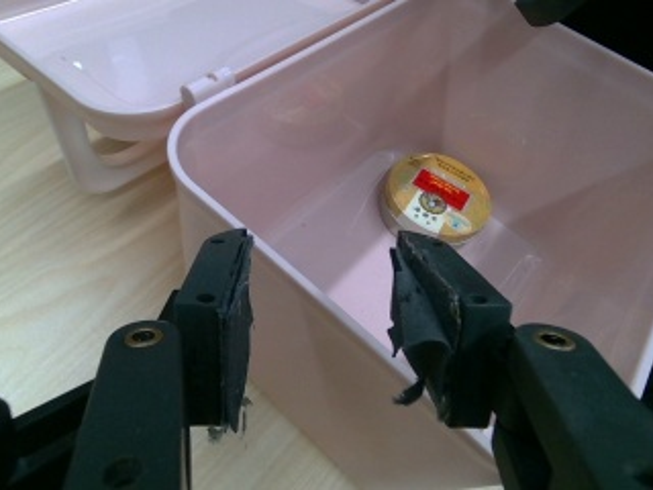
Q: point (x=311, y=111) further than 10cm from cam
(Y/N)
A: Y
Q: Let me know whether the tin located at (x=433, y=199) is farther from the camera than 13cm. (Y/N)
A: Y
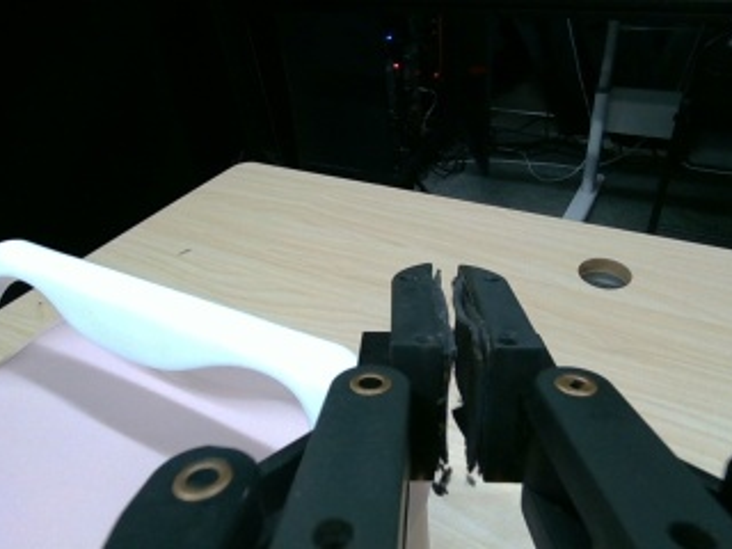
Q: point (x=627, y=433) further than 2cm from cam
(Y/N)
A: Y
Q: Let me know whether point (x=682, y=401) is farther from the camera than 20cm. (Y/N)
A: Y
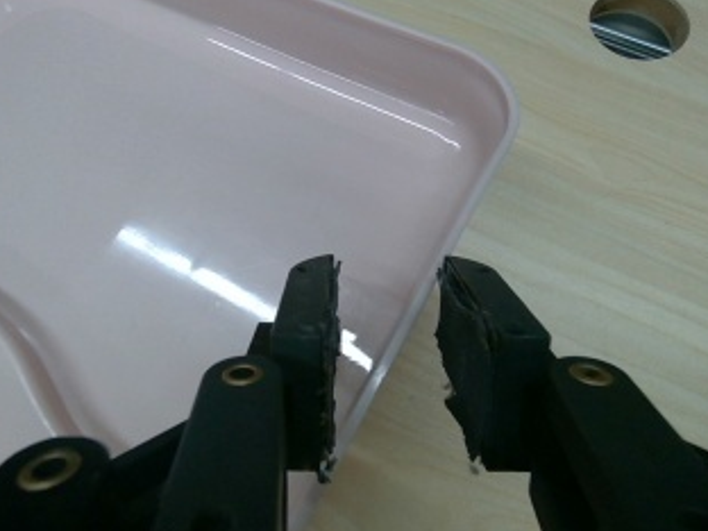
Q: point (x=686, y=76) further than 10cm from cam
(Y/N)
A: Y
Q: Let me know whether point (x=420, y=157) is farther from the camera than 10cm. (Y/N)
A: Y
